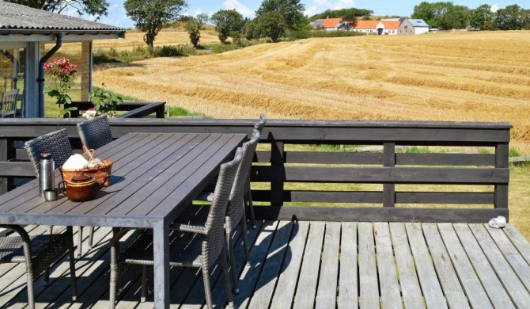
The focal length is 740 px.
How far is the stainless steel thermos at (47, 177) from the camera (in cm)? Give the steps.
Edges: (44, 152), (44, 197)
True size across the line of sight ≈ 21.8 cm
Size in the image = 197 - 152 = 45 px
Depth = focal length * true size / size in the image = 740 * 21.8 / 45 = 358.5 cm
